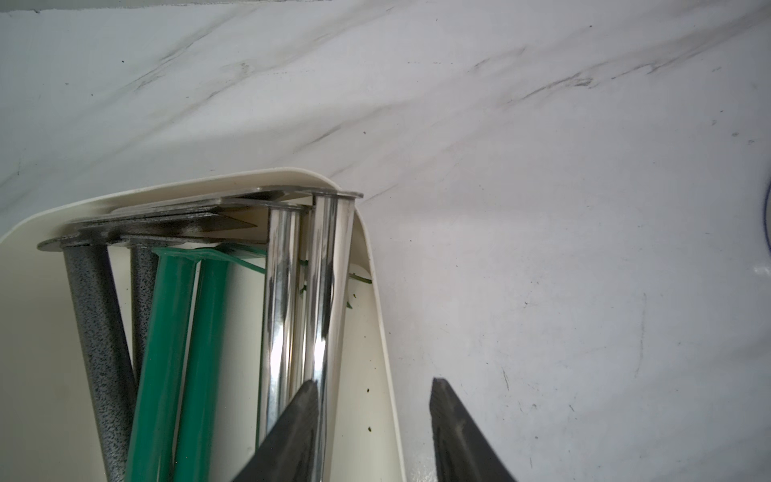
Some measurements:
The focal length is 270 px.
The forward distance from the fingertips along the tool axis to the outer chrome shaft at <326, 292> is 5.8cm.
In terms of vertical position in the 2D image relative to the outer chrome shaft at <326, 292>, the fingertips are further down.
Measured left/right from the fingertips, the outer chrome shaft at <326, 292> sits 2.9cm to the left.
